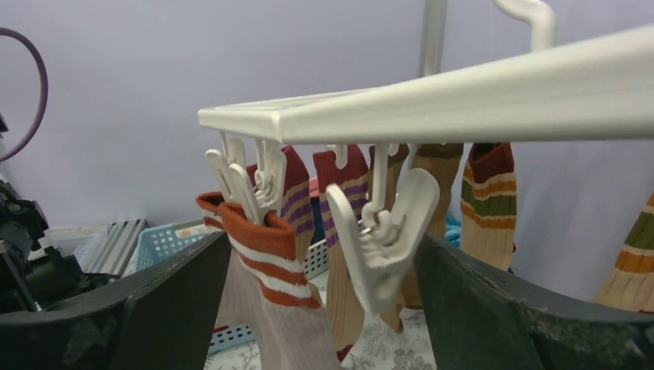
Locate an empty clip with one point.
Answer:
[377, 238]

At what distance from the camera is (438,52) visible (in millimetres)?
807

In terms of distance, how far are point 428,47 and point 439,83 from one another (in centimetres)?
80.9

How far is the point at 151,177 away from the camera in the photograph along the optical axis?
872 mm

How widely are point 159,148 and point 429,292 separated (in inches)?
33.26

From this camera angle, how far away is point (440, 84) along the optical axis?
0.070 m

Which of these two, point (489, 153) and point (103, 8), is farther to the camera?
point (103, 8)

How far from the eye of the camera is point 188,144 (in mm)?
846

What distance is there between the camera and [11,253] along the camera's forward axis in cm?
31.9

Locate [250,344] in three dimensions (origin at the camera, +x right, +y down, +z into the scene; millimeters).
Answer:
(-125, 261, 583)

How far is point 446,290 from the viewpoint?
10.8cm

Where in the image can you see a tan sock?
(265, 271)

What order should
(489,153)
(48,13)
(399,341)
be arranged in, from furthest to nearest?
(48,13) → (399,341) → (489,153)

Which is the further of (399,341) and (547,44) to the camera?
(399,341)

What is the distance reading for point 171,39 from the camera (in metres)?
0.740

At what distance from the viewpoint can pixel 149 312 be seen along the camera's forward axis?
0.081 metres

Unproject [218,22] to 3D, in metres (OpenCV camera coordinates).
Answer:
(-0.220, -0.332, 0.736)

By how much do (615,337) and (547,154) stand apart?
22.33 inches

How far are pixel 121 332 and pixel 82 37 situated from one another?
2.795 ft
